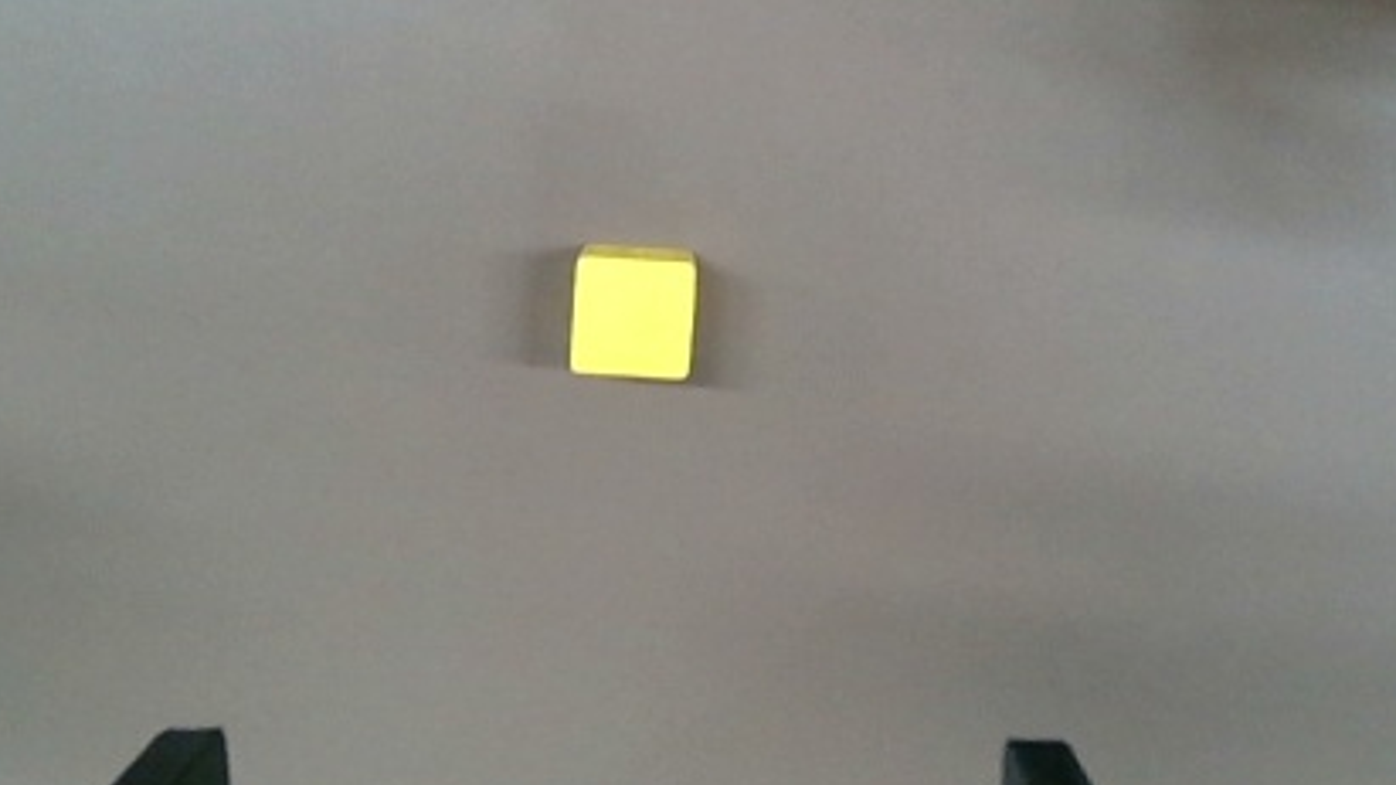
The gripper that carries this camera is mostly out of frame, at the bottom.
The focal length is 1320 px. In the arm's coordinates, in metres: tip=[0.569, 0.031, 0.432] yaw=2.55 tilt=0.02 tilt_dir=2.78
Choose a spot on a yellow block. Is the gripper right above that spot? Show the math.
Yellow block: at (633, 307)
Going straight down, the gripper lands at: (659, 334)
Error right in the picture ≈ -0.011 m
Error up in the picture ≈ 0.012 m
Picture right, in the arm's axes = (cos(yaw), sin(yaw)) = (cos(2.55), sin(2.55)) = (-0.830, 0.558)
Picture up, in the arm's axes = (-sin(yaw), cos(yaw)) = (-0.558, -0.830)
Move = error right × picture right + error up × picture up = -0.011 × (-0.830, 0.558) + 0.012 × (-0.558, -0.830) = (0.002, -0.016) m
Target = tip + move = (0.569, 0.031) + (0.002, -0.016) = (0.571, 0.015) m
Distance to move = √(0.002² + (-0.016)²) = 0.016 m
Lined up (within 0.02 m)? 0.016 < 0.02, so yes
